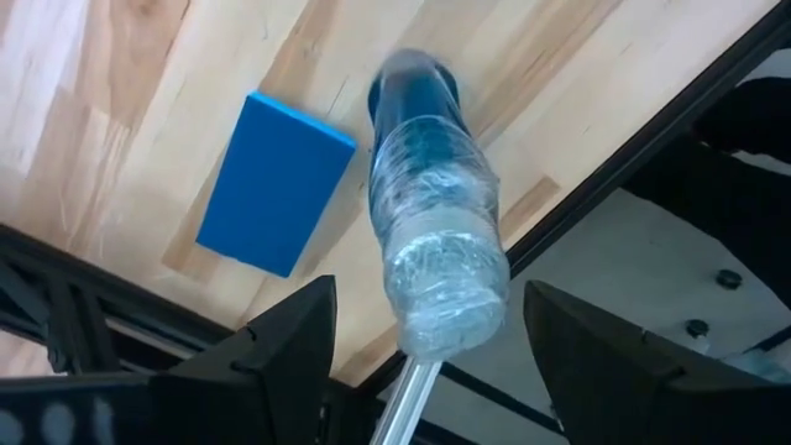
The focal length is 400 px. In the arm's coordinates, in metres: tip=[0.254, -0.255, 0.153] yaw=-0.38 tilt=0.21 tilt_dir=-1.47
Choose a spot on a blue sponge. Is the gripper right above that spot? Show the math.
Blue sponge: at (287, 155)
Going straight down, the gripper lands at: (392, 133)
Gap right in the picture ≈ -0.060 m
Gap up in the picture ≈ -0.009 m
Picture right, in the arm's axes = (cos(yaw), sin(yaw)) = (cos(-0.38), sin(-0.38)) = (0.929, -0.371)
Picture up, in the arm's axes = (-sin(yaw), cos(yaw)) = (0.371, 0.929)
Move = gap right * picture right + gap up * picture up = -0.060 * (0.929, -0.371) + (-0.009) * (0.371, 0.929) = (-0.059, 0.014) m
New position = tip + move = (0.254, -0.255) + (-0.059, 0.014) = (0.195, -0.241) m
Length of the move = sqrt((-0.059)^2 + 0.014^2) = 0.061 m
Lined up (within 0.02 m)? 0.061 >= 0.02, so no
